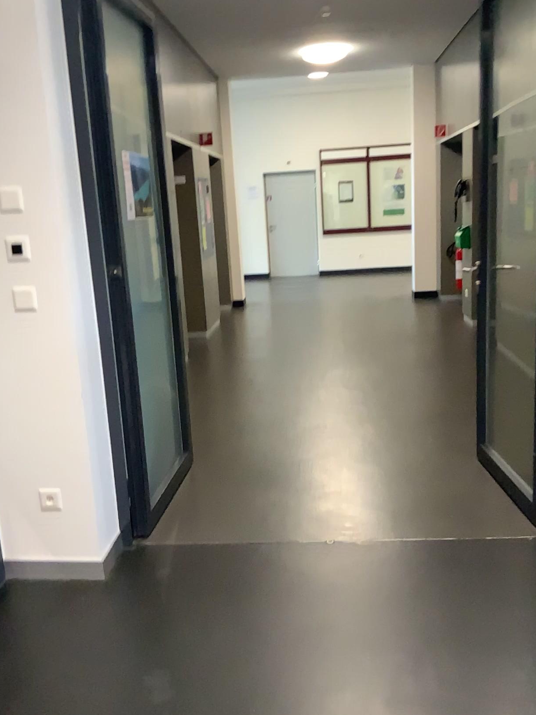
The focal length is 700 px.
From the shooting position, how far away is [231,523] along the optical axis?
328cm

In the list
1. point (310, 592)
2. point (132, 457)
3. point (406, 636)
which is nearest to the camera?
point (406, 636)

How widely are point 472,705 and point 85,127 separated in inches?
94.4

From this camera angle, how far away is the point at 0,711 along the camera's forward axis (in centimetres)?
213

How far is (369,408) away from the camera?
485cm

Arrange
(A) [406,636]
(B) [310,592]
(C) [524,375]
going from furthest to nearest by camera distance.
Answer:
(C) [524,375] → (B) [310,592] → (A) [406,636]

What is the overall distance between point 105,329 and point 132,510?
2.75ft

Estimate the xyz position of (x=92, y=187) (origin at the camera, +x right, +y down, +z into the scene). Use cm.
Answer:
(-69, -67, 279)

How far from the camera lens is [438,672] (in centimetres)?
216

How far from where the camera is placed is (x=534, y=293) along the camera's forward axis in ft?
10.0

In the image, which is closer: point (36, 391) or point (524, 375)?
point (36, 391)

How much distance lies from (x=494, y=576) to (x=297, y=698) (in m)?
0.99

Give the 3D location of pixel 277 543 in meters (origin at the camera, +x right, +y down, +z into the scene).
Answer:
(0.04, 0.81, 3.06)

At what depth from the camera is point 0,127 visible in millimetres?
2508

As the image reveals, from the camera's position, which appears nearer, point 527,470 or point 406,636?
point 406,636

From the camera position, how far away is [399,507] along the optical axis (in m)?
3.33

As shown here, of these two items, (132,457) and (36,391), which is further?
(132,457)

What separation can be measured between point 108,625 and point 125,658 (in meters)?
0.21

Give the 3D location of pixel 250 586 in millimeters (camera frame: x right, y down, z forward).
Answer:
(-66, 881, 2717)

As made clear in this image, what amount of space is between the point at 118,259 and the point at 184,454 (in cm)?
150

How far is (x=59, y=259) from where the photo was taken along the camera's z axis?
8.49 ft

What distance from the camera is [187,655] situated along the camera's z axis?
232 centimetres

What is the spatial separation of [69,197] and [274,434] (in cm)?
225
